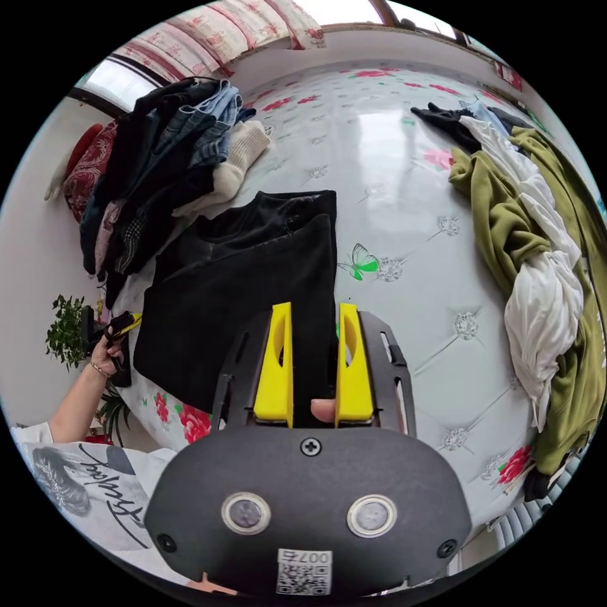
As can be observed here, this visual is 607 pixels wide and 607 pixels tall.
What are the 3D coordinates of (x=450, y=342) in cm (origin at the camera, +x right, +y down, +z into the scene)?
(20.5, 4.8, 19.6)

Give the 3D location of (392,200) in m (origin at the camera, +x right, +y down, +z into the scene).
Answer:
(0.158, -0.193, 0.261)

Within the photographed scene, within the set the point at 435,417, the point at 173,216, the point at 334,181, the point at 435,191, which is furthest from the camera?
the point at 173,216

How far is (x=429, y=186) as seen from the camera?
0.237 meters

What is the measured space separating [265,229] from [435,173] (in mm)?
373

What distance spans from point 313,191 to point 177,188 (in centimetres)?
35.4

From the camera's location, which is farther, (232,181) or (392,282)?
(232,181)

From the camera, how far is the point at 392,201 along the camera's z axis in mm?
260

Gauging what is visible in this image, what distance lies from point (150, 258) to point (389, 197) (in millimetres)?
901

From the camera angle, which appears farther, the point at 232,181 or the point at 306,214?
the point at 232,181

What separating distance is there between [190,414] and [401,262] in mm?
573

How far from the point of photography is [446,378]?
189 mm

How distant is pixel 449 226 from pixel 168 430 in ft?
2.882

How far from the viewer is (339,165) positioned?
0.316 metres

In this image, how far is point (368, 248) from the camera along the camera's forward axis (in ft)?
0.865

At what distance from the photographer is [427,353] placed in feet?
0.679

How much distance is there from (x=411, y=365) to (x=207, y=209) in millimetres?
652

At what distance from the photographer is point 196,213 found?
0.491m

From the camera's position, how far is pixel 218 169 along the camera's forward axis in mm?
346

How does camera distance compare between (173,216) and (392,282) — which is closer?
(392,282)

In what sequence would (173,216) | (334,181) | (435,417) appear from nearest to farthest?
1. (435,417)
2. (334,181)
3. (173,216)

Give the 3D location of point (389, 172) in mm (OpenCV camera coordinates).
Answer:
(171, -273, 271)

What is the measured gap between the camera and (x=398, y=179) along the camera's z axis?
26.3cm
